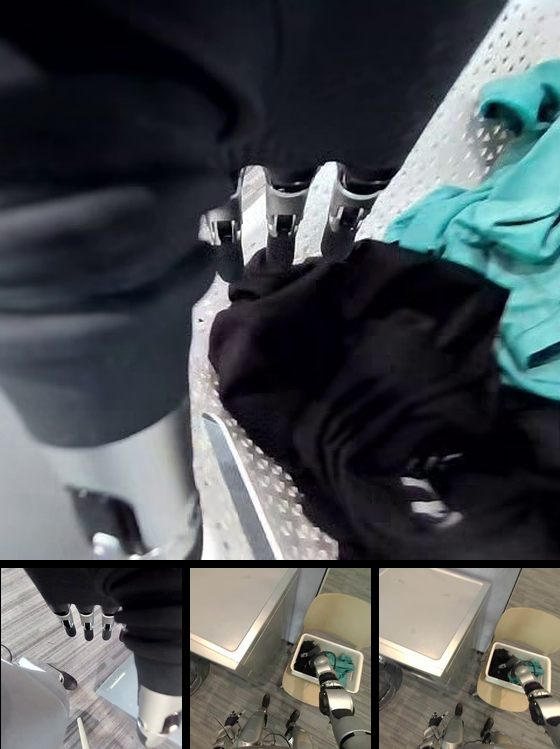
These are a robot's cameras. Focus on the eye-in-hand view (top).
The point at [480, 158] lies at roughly 9.8 in from the camera.
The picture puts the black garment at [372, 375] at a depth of 8.0 in.
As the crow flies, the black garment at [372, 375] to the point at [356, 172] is 5.4 in.
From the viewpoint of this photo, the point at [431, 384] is 7.9 in away.
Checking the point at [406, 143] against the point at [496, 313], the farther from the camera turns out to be the point at [496, 313].
